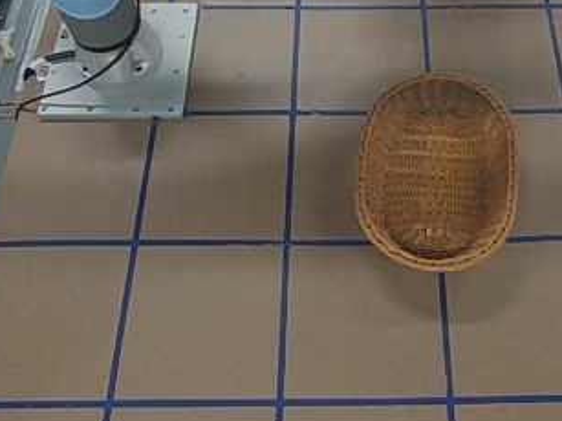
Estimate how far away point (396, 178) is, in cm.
109.8
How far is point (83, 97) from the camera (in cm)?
118.1
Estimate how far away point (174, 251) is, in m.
1.056
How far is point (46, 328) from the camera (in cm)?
99.9
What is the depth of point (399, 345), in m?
0.983
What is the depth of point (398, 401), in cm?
94.6
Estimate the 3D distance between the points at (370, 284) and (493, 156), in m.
0.285
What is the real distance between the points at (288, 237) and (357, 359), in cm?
21.8
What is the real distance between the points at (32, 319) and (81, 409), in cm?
15.9
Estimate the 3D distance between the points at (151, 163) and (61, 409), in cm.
39.4
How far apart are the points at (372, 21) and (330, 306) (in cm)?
55.0
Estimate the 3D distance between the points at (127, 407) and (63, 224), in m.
0.313
